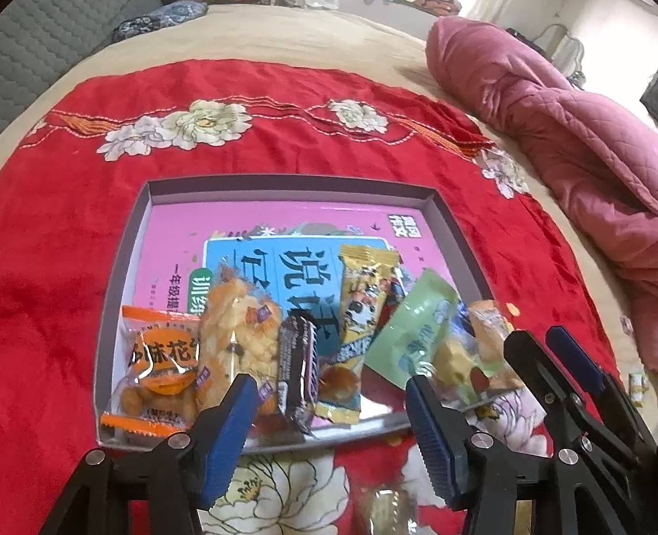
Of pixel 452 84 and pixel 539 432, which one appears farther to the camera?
pixel 452 84

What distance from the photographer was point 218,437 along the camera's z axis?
0.241 ft

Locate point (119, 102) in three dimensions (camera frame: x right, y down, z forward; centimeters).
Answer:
(-33.2, -27.6, 35.3)

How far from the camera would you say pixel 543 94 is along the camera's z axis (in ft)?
1.518

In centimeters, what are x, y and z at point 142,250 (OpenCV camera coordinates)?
(-15.8, -1.8, 22.7)

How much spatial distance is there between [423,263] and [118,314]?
265 mm

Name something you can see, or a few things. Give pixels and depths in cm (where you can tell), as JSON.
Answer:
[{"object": "red cloth", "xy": [18, 268]}, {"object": "snacks", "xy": [242, 337], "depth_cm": 15.8}, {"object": "wrapped candy", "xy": [386, 512], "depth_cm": 13.7}, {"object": "tray", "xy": [121, 278], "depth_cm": 19.0}]

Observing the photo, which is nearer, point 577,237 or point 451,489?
point 451,489

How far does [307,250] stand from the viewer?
26.4cm

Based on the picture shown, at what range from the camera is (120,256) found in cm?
19.2

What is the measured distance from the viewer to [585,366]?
14.2 centimetres

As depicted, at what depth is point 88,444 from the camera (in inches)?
4.98

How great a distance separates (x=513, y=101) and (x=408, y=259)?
593 millimetres

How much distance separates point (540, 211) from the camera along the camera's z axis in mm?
431

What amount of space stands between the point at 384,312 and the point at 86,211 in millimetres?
292

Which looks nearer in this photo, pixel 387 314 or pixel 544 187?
pixel 387 314

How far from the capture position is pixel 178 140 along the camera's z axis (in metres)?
0.321

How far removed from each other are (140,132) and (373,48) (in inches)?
32.13
